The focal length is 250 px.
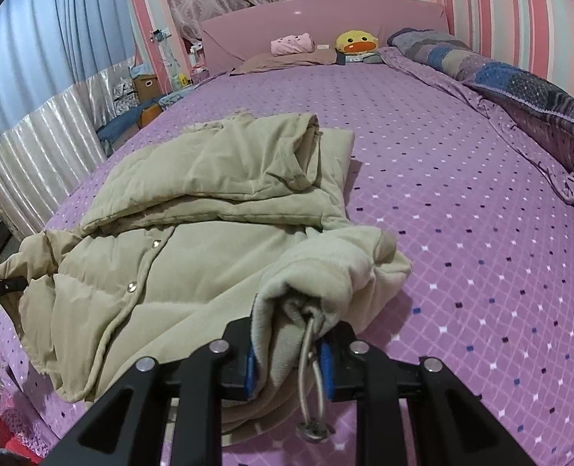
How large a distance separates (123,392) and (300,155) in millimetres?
298

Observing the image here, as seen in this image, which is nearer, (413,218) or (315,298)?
(315,298)

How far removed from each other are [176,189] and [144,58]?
8.356 ft

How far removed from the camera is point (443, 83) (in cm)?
70.9

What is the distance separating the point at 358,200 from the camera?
351 mm

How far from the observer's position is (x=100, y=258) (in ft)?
0.87

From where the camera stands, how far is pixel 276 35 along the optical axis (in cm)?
144.6

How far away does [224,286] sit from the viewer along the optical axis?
221 millimetres

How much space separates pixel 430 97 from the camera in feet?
2.17

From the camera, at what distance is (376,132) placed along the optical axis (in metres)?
0.50

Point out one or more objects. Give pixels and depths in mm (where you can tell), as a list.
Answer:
- jacket [191,229]: 295 mm
- patchwork quilt [528,89]
- yellow duck plush [357,43]: 1270 mm
- bedspread [468,213]: 294 mm

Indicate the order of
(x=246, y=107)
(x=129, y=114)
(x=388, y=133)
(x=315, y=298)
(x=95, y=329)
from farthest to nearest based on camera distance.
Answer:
(x=129, y=114) → (x=246, y=107) → (x=388, y=133) → (x=95, y=329) → (x=315, y=298)

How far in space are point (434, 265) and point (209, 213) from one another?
0.917ft

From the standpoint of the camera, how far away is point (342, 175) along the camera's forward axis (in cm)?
33.2

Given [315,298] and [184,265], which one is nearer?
[315,298]

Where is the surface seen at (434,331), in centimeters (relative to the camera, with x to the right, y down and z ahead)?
(14.5, 9.7, 19.9)

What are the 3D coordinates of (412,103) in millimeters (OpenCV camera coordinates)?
(388, -403, 622)

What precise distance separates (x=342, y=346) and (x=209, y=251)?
0.681ft
